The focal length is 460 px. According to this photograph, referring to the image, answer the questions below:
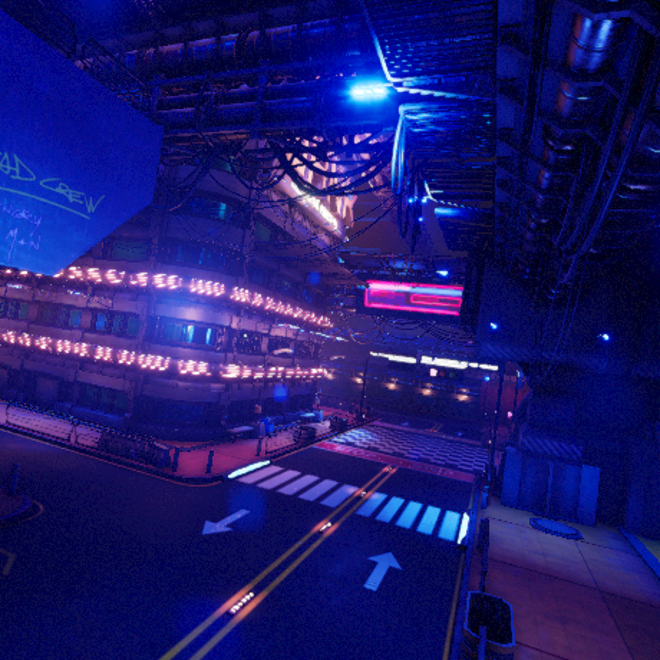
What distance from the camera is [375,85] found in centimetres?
1089

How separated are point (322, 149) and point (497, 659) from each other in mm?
16357

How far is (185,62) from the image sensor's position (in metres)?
18.1

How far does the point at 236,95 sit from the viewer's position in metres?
18.2

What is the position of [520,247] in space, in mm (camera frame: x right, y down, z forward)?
(7345, -3236, 18506)

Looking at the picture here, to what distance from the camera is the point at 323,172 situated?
16935mm

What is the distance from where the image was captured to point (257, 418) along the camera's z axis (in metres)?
30.6

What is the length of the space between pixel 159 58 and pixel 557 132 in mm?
16582

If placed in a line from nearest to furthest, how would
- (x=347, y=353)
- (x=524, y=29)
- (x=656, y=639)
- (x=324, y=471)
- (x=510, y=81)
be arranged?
1. (x=524, y=29)
2. (x=510, y=81)
3. (x=656, y=639)
4. (x=324, y=471)
5. (x=347, y=353)

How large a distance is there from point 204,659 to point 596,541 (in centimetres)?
1770

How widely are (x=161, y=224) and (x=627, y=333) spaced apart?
83.0ft

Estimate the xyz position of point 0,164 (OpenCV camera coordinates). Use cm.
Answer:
(-838, -420, 1106)

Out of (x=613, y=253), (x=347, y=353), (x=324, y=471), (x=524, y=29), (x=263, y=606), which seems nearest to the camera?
(x=524, y=29)

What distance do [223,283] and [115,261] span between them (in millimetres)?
7175

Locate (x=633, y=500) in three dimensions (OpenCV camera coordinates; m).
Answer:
(13.62, 7.69, 21.85)

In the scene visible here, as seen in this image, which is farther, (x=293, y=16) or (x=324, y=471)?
(x=324, y=471)

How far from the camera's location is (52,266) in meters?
12.7

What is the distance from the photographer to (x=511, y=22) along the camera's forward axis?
306 inches

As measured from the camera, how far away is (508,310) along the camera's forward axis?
78.9 ft

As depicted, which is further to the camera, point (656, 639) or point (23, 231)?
point (656, 639)

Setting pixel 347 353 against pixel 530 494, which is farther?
pixel 347 353

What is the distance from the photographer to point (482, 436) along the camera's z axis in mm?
49612

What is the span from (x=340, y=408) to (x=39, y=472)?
134 feet
